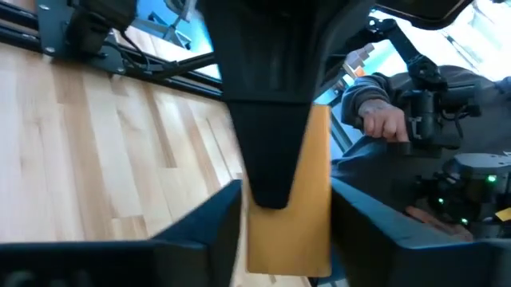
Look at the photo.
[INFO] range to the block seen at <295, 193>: 4 inches
